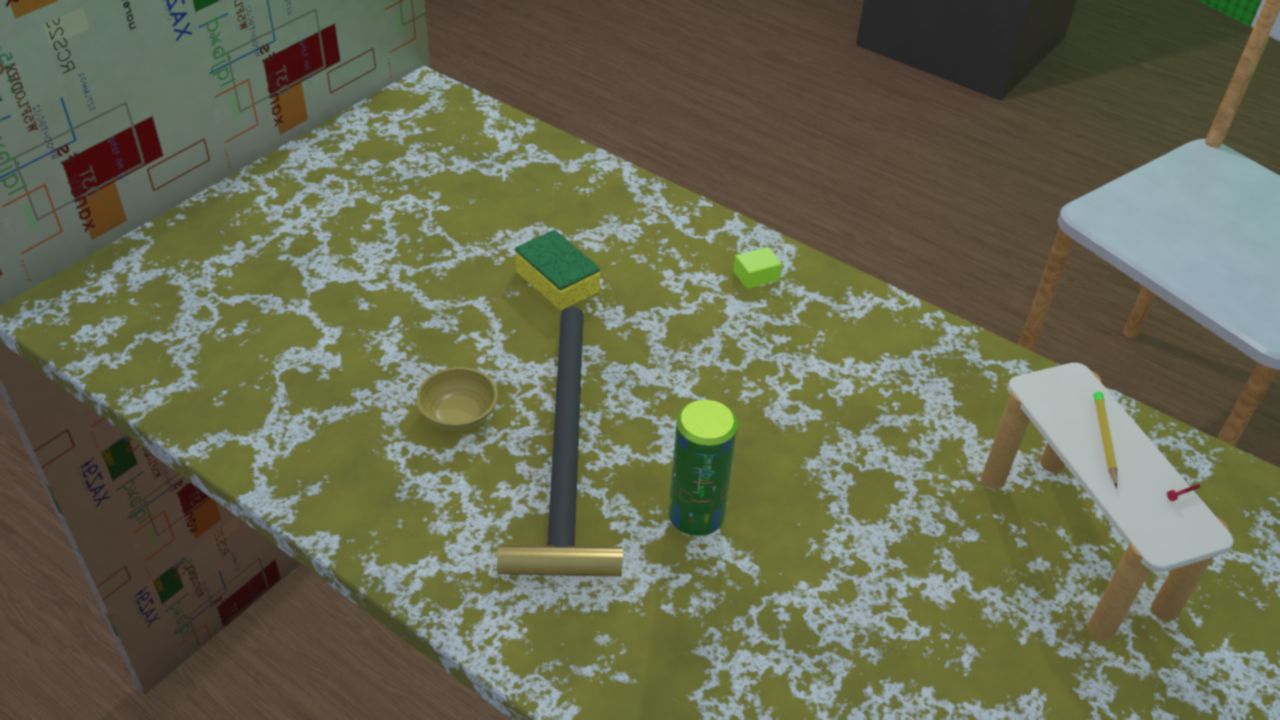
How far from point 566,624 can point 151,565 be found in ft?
2.939

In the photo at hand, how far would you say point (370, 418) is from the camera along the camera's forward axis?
1.221 metres

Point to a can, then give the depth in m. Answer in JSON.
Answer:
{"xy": [701, 467], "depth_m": 1.059}

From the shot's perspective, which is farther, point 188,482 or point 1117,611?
point 188,482

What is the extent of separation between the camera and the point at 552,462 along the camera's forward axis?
116.8cm

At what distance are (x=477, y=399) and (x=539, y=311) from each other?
152 millimetres

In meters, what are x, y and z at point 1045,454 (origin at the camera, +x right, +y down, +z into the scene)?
(0.398, 0.093, 1.201)

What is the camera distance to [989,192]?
9.257 feet

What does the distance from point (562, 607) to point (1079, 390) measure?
50.7cm

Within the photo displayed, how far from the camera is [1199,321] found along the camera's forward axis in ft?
6.094

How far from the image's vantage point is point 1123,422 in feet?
3.577

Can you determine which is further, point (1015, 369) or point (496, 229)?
point (496, 229)

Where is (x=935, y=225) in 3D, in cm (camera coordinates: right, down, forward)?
(65.7, -29.9, 272.4)

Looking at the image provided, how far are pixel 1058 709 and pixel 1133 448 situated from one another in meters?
0.234

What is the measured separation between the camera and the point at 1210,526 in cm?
100.9

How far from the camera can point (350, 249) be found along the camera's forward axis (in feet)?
4.619

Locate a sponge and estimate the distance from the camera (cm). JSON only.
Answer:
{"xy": [557, 269], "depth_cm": 134.2}

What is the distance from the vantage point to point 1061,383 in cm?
112.3

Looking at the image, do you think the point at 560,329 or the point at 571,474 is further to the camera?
the point at 560,329
